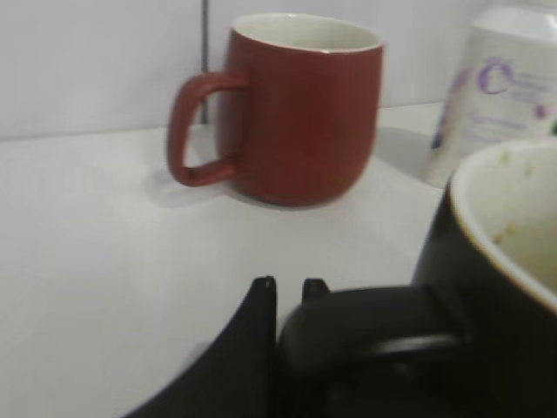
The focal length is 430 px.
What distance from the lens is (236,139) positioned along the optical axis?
0.722 ft

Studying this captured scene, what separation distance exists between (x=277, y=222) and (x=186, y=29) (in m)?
0.142

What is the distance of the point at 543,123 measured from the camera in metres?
0.227

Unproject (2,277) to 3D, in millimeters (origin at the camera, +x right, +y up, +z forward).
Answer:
(-110, -33, 172)

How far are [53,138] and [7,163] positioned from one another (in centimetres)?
3.6

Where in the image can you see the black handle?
(365, 334)

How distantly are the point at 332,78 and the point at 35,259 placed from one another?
0.150 meters

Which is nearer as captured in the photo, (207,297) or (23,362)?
(23,362)

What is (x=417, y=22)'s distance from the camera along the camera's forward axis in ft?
1.124

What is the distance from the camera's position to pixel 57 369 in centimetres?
14.1

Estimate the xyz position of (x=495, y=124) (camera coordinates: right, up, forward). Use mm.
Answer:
(117, 38, 234)

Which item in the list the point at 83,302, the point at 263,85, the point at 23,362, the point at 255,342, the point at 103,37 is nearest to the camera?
the point at 255,342

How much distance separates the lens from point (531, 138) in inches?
9.13

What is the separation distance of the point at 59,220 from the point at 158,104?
118mm

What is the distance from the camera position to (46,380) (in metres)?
0.137

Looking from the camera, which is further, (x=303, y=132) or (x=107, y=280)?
(x=303, y=132)

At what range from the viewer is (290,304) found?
17.3cm

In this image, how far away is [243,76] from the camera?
0.658ft
